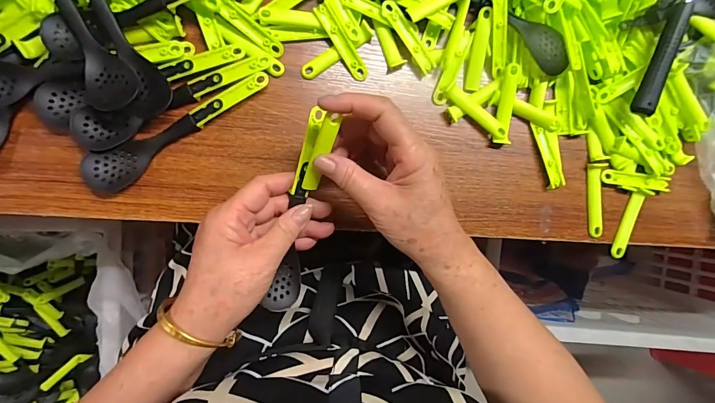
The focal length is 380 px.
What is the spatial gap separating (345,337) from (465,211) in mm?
174

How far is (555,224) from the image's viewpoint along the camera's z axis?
15.71 inches

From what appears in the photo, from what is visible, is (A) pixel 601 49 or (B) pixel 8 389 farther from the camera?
(B) pixel 8 389

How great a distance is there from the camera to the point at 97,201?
342 mm

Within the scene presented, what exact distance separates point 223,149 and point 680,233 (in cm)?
48.5

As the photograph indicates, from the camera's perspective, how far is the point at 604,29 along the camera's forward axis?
0.366 metres

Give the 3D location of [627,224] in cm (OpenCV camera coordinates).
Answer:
(28.3, 2.4, 40.2)

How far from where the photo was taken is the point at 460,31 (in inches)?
14.47

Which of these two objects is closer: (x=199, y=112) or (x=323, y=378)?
(x=323, y=378)

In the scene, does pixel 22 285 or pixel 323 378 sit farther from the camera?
pixel 22 285

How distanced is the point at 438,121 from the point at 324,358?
245 mm

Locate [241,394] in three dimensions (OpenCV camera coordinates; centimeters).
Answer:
(-7.0, 11.7, 23.3)

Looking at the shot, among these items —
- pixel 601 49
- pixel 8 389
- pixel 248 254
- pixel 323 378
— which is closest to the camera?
pixel 323 378

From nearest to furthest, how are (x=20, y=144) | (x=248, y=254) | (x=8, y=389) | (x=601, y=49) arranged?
(x=248, y=254) < (x=20, y=144) < (x=601, y=49) < (x=8, y=389)

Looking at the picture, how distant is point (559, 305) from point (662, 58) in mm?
471

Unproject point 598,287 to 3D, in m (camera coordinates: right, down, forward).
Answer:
(0.655, 0.233, 1.042)

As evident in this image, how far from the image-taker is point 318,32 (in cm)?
36.1

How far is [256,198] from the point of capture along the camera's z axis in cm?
30.5

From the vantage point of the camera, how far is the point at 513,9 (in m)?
0.374

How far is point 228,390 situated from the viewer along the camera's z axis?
235mm

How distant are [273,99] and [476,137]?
205 millimetres

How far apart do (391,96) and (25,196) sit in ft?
1.121

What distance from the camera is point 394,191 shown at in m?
0.287
